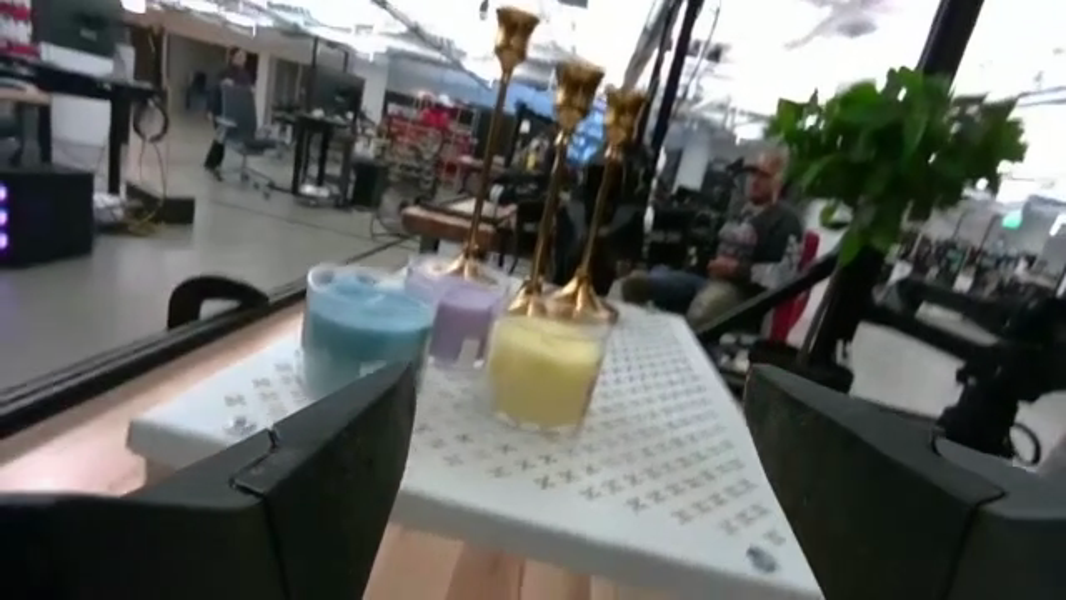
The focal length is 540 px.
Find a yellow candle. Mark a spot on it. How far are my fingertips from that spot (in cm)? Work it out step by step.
Where the fingertips would meet: pixel (587, 399), depth ≈ 11.0 cm
Yellow candle: pixel (545, 352), depth ≈ 20.9 cm
Forward = object depth − fingertip depth = 20.9 − 11.0 = 9.9 cm
Right of the fingertips ≈ -0.7 cm
Down from the fingertips ≈ -0.1 cm
Total distance = √(forward² + right² + down²) = √(9.9² + (-0.7)² + (-0.1)²) = 9.9 cm
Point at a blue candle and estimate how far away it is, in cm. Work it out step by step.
Position in the image: (368, 324)
Opposite edges: (304, 329), (427, 343)
Apparent span = √((427 − 304)² + (343 − 329)²) = 124 px
True span ≈ 4.4 cm
Depth = focal length × true span ÷ apparent span = 540 × 4.4 ÷ 124 = 19.2 cm
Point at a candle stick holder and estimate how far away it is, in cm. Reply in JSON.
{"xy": [578, 75], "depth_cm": 30.4}
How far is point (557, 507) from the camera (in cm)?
16.9
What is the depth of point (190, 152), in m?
5.068
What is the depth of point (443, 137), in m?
5.038
